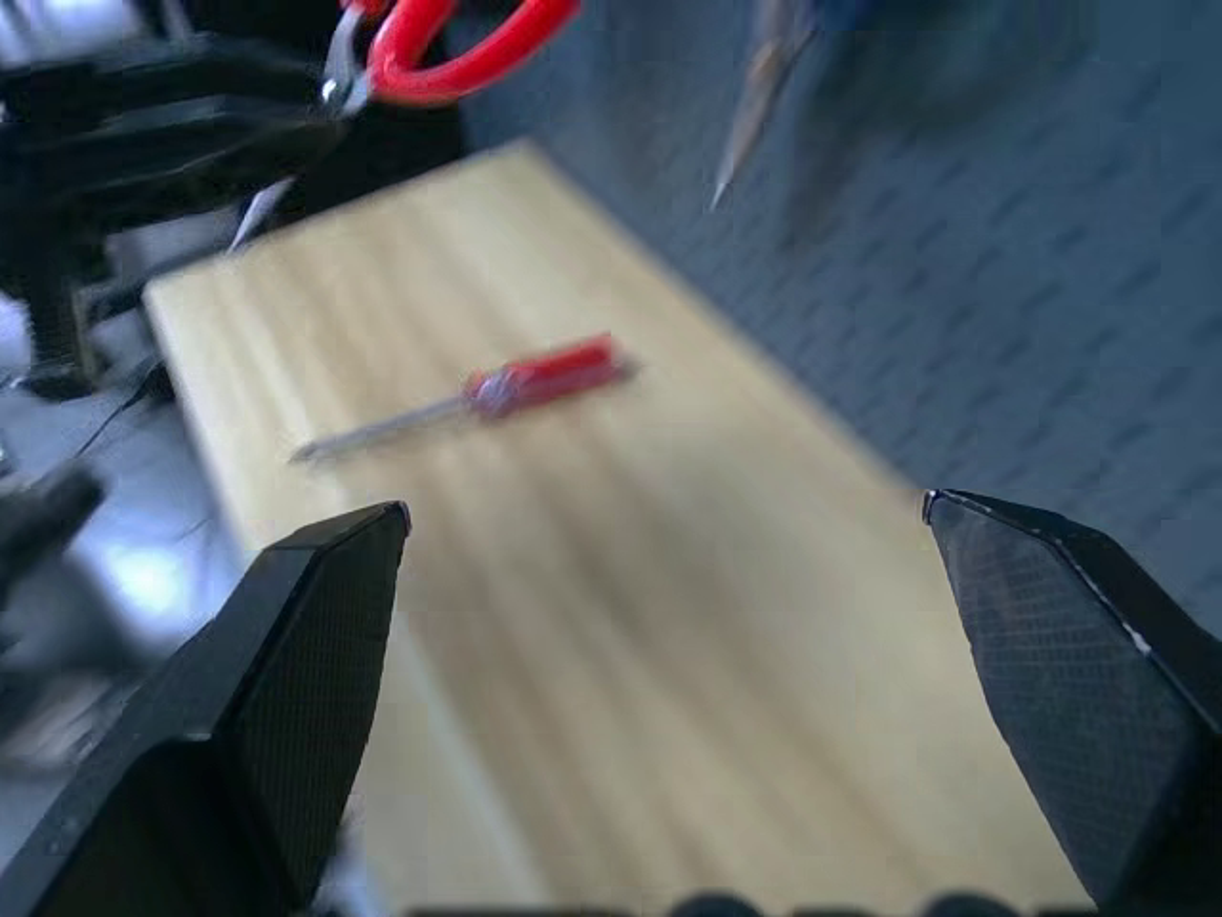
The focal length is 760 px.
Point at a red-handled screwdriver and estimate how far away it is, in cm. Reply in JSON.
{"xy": [537, 381], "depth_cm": 41.3}
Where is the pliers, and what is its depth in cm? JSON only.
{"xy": [388, 71], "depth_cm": 17.1}
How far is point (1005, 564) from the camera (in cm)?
8.7
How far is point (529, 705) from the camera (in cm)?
31.2
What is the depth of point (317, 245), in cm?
53.2
